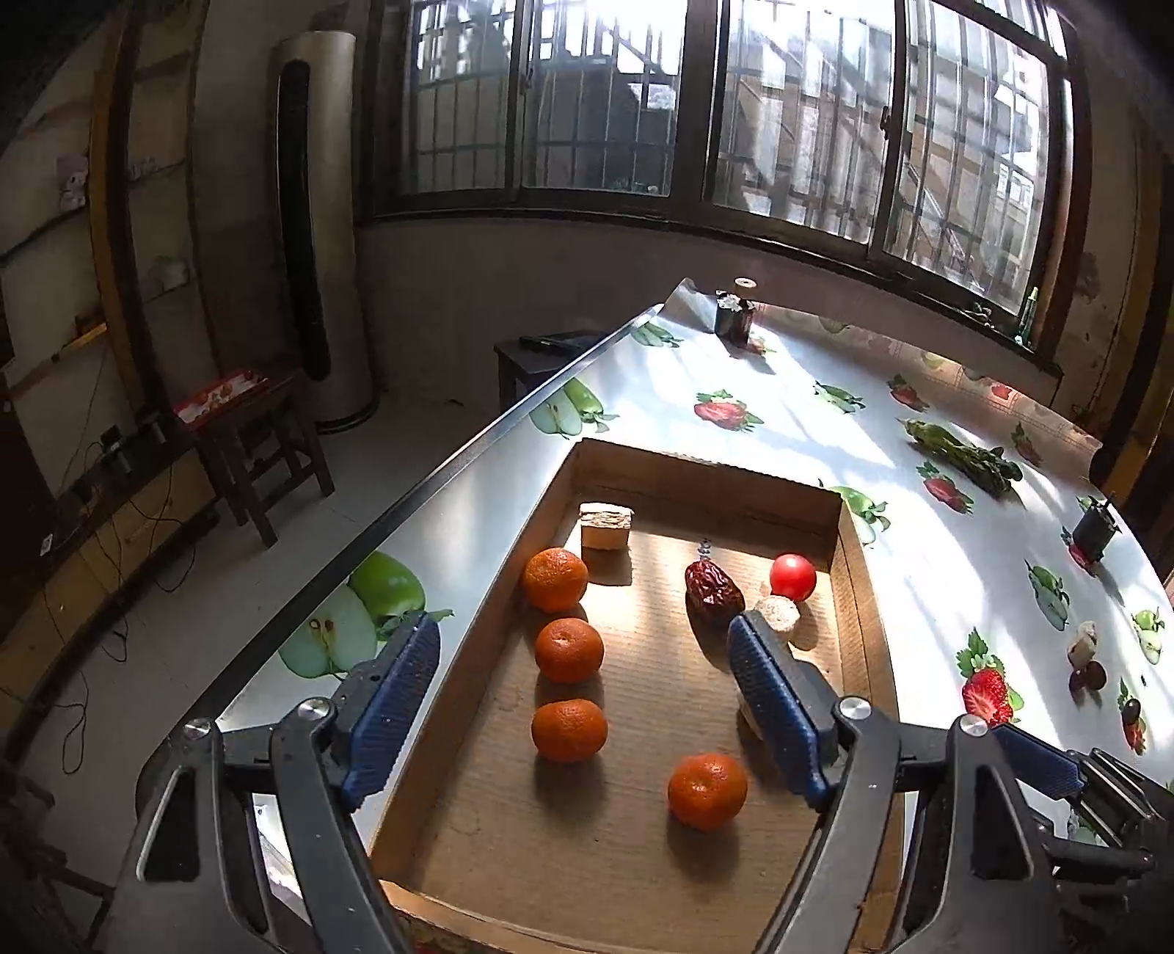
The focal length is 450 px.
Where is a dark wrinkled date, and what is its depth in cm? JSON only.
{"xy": [715, 597], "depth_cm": 23.2}
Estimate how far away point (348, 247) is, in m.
1.419
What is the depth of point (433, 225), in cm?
143.7
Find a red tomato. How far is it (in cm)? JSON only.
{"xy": [792, 574], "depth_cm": 24.4}
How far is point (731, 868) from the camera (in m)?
0.138
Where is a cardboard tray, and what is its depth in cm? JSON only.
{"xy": [499, 849], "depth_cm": 14.4}
